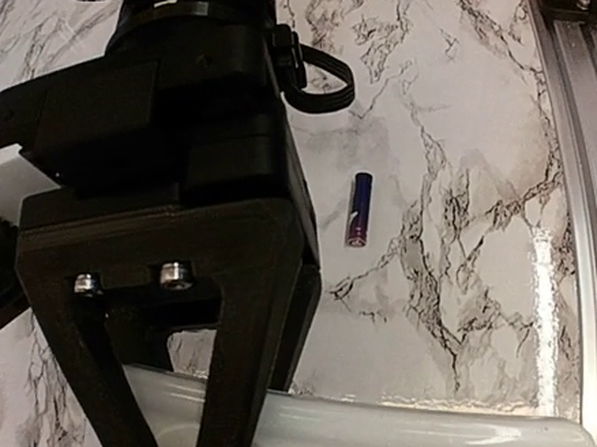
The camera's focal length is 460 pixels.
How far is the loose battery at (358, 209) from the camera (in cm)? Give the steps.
Real span ≈ 4.5 cm
Edge pixels: (355, 247), (363, 171)
Apparent span = √((363 - 355)² + (247 - 171)²) = 76 px
Depth = focal length × real span / apparent span = 460 × 4.5 / 76 = 27.2 cm
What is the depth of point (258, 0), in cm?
13.1
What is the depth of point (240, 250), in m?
0.086
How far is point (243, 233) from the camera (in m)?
0.086
